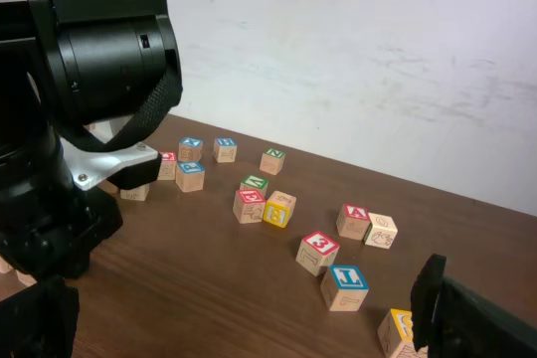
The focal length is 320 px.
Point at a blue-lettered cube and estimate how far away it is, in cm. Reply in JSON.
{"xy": [190, 170], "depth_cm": 43.7}
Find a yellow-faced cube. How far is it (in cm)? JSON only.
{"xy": [281, 203], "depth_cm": 40.0}
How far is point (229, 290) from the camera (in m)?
0.310
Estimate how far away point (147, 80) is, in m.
0.140
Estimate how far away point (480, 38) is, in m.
0.465
